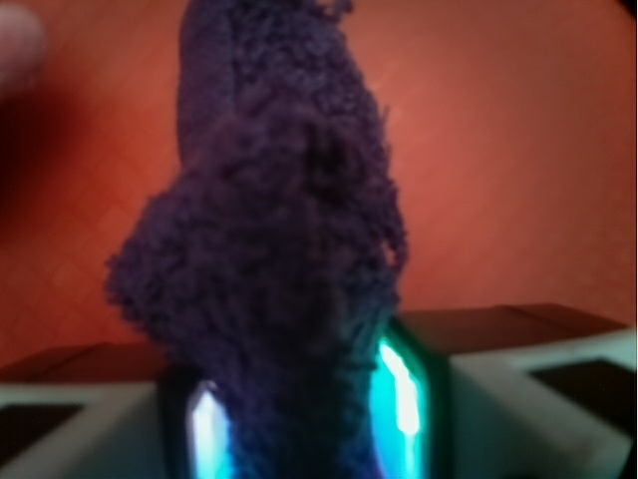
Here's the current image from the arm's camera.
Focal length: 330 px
As far as I can tell, the surface at [580, 287] is 83mm from the camera.
The surface at [121, 281] and the surface at [580, 287] are 116mm apart.
Along the camera's viewing axis, the surface at [78, 71] is 69mm out.
The estimated depth of the surface at [114, 307] from the camera is 71mm.
The distance between the lens and the surface at [121, 281] is 71mm.
